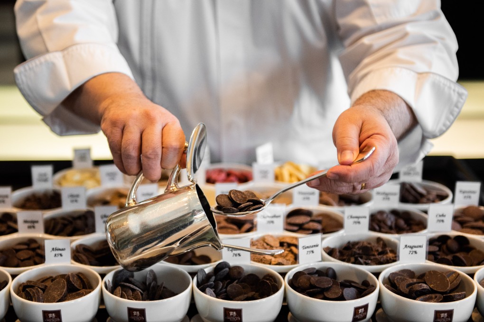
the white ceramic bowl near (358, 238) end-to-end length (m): 0.104
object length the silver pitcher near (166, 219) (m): 0.165
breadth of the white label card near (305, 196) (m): 0.041
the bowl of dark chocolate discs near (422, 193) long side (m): 0.108
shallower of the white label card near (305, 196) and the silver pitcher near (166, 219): silver pitcher
